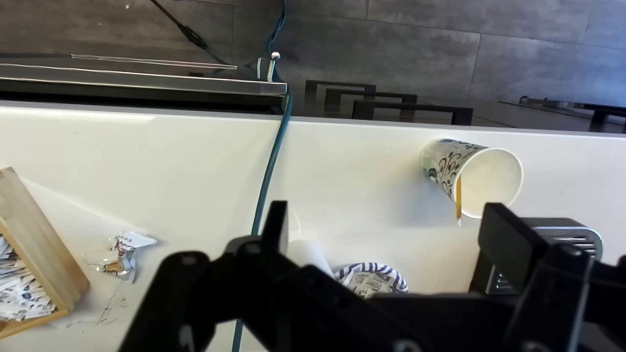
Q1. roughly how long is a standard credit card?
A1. about 8.6 cm

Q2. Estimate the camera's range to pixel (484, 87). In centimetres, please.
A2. Estimated at 140.3 cm.

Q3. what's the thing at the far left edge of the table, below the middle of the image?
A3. a wooden box of packets

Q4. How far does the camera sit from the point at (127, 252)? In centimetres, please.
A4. The camera is 44.8 cm from the point at (127, 252).

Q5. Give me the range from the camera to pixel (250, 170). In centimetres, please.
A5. 47.2 cm, roughly.

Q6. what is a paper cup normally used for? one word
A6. drinking

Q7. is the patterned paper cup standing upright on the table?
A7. no, it's on its side

